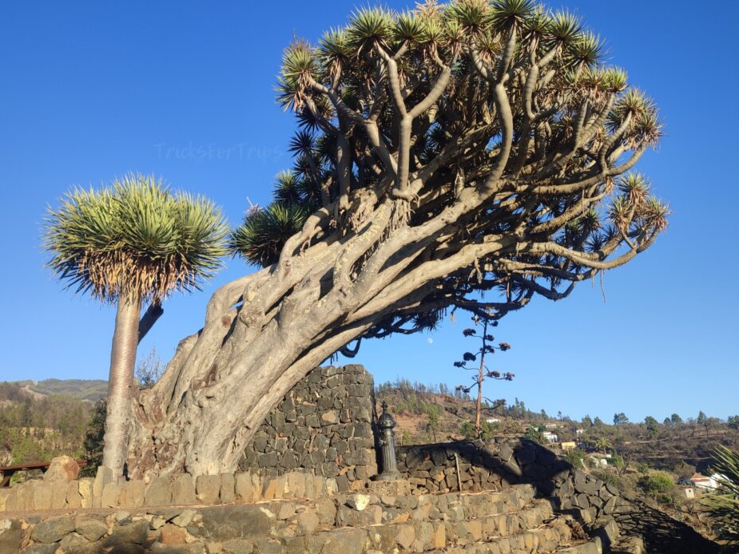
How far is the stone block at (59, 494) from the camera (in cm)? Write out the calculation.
Endpoints: (58, 480), (60, 509)
True size ≈ 21.9 cm
Apparent size = √((60 − 58)² + (509 − 480)²) = 29 px
Focal length ≈ 660 px
Distance from the camera = focal length × true size / apparent size = 660 × 21.9 / 29 = 498.4 cm
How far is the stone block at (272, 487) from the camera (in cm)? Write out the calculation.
Endpoints: (262, 488), (285, 488)
True size ≈ 20.5 cm
Apparent size = 285 − 262 = 23 px
Distance from the camera = focal length × true size / apparent size = 660 × 20.5 / 23 = 588.3 cm
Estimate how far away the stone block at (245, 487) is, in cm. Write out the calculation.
Endpoints: (247, 473), (247, 502)
True size ≈ 25.5 cm
Apparent size = 502 − 473 = 29 px
Distance from the camera = focal length × true size / apparent size = 660 × 25.5 / 29 = 580.3 cm
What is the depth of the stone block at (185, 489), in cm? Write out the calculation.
Endpoints: (183, 474), (183, 505)
True size ≈ 25.8 cm
Apparent size = 505 − 474 = 31 px
Distance from the camera = focal length × true size / apparent size = 660 × 25.8 / 31 = 549.3 cm
